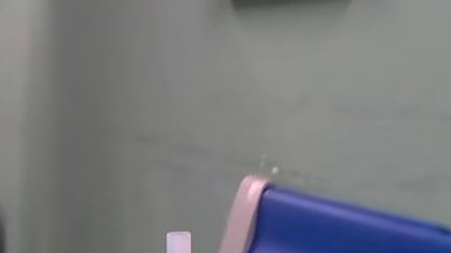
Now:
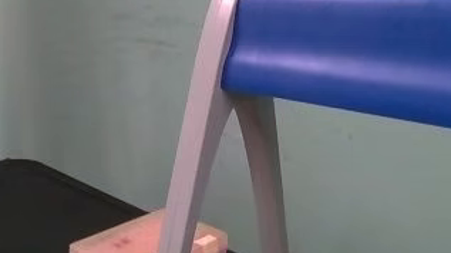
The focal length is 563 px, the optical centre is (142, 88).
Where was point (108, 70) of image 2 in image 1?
[129, 188]
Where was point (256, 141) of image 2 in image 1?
out of view
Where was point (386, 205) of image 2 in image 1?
out of view
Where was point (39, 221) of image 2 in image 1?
out of view
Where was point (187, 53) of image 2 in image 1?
[207, 182]
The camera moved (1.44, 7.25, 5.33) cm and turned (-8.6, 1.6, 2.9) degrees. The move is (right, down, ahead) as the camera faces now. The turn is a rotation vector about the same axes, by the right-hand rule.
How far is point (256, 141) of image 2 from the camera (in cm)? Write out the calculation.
Match in image 1: out of view, so can't triangulate
Depth ≈ 40.9 cm
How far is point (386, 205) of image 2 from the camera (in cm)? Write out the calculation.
Match in image 1: out of view, so can't triangulate
Depth ≈ 72.1 cm
